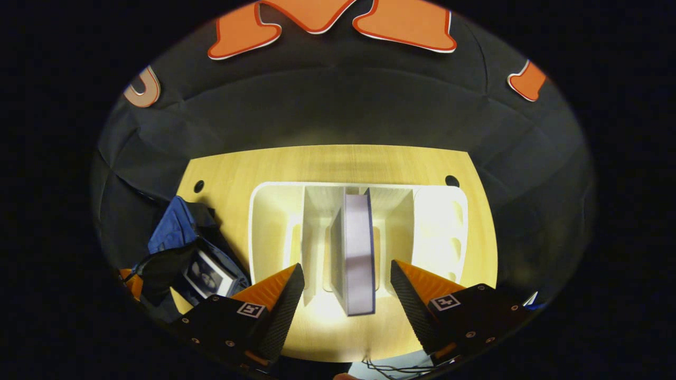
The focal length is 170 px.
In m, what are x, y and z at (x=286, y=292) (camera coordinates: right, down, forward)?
(-0.037, 0.077, 0.096)

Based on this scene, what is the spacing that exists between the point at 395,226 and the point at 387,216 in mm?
44

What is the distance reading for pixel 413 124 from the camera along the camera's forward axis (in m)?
0.34

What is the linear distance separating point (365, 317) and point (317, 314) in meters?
0.11

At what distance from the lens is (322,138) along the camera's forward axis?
0.43 meters

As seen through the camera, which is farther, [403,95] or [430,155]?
[430,155]

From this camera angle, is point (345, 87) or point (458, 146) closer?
point (345, 87)

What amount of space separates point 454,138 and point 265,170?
55.6 cm

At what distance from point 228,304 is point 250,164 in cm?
49.3

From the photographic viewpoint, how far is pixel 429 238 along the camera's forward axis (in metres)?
0.22

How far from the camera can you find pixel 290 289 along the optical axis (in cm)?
10.4

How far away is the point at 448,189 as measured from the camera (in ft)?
0.70

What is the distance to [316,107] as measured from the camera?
0.29 m

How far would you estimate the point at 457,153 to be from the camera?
456 millimetres

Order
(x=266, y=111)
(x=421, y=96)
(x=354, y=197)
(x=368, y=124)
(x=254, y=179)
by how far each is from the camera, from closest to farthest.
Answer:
(x=354, y=197) → (x=421, y=96) → (x=266, y=111) → (x=368, y=124) → (x=254, y=179)

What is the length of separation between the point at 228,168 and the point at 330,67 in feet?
1.54

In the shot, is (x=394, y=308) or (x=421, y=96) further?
(x=394, y=308)

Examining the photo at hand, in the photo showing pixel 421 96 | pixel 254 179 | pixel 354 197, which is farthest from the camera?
pixel 254 179

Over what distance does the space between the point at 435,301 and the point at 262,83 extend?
36.6 centimetres

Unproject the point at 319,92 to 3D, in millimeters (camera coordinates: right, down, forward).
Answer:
(-36, -203, 246)

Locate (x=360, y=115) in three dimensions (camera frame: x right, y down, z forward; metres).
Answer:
(0.045, -0.188, 0.320)

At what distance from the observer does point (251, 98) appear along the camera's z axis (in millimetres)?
241

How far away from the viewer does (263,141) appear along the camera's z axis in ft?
1.39
